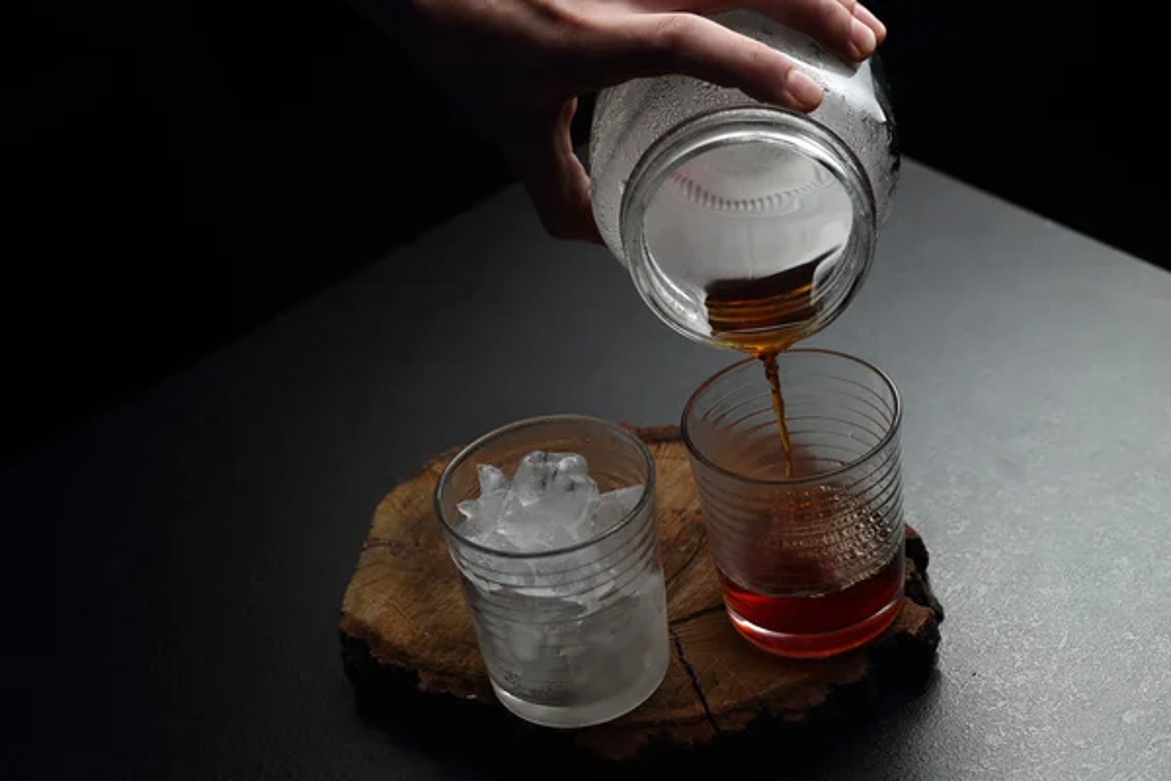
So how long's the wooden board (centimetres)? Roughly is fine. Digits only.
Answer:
21
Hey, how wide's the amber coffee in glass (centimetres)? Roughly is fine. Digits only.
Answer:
7
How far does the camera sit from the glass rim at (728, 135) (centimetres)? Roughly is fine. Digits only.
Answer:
72
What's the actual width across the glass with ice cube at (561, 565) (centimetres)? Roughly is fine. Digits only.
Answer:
7
